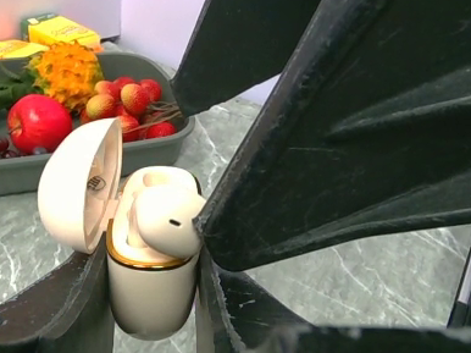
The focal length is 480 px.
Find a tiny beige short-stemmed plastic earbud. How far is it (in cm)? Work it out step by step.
Location: (164, 208)
Opposite edges: (163, 252), (171, 184)
Size in the image = sqrt((171 - 163)^2 + (252 - 184)^2) = 68 px
Physical size: about 1.5 cm
Depth = focal length * physical size / size in the image = 480 * 1.5 / 68 = 10.6 cm
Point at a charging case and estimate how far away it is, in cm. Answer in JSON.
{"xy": [82, 202], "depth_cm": 10.1}
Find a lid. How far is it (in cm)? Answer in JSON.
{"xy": [79, 177], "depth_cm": 10.6}
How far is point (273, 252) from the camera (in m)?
0.10
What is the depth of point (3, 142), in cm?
56.2
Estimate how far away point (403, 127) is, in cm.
8.4
